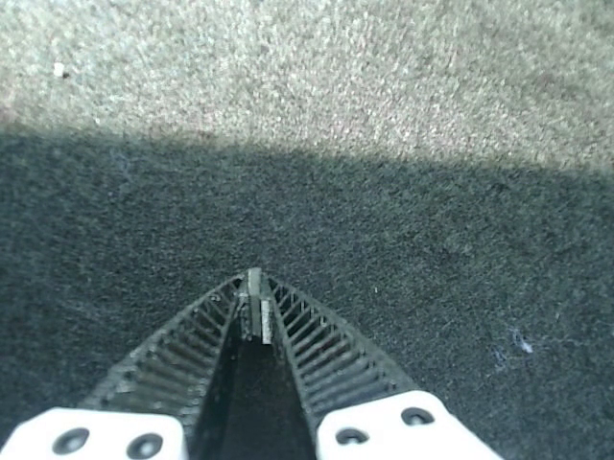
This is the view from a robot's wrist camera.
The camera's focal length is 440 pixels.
I want to know how far point (305,359) is from the camera. Tell me briefly.
Answer: 9.8 cm, roughly.
For point (105,133) and point (305,354), whose distance to the camera is larger? Tell me briefly.
Answer: Farther: point (105,133)
What's the length of the vector from point (336,38) to point (214,56)? Tell me briefly.
Answer: About 3.9 cm apart.
